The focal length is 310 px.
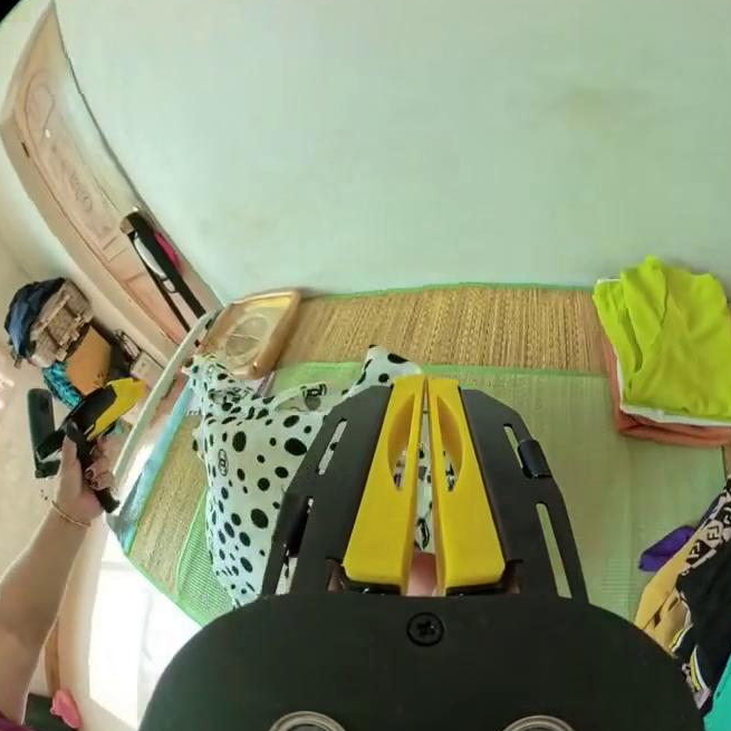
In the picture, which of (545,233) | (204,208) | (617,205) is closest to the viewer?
(617,205)

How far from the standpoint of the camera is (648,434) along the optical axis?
371mm

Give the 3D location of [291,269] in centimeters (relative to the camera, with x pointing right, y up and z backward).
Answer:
(-23.4, 29.6, -94.3)

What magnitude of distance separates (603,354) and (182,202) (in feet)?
4.05

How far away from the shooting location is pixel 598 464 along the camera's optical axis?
40.3 cm

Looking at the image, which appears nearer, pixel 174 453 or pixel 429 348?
pixel 429 348

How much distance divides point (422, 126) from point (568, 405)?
615 millimetres

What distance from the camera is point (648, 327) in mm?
380

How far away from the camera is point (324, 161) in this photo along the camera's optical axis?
2.086ft

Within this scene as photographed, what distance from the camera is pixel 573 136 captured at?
0.40 meters

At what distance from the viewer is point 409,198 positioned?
646mm

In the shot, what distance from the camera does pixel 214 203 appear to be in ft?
2.69

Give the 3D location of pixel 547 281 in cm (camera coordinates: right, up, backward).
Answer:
(44.5, 21.8, -67.1)

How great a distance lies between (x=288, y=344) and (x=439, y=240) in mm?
512

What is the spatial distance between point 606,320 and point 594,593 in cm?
48.5

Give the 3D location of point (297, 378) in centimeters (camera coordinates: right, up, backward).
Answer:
(-17.7, -3.3, -80.0)

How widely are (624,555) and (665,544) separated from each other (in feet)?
0.24

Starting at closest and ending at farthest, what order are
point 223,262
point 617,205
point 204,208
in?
point 617,205
point 204,208
point 223,262

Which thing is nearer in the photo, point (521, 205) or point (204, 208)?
point (521, 205)

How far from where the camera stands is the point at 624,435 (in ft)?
1.33

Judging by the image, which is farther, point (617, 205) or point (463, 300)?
point (463, 300)

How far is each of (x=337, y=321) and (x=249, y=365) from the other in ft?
0.89

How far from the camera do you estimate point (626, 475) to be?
1.209 feet
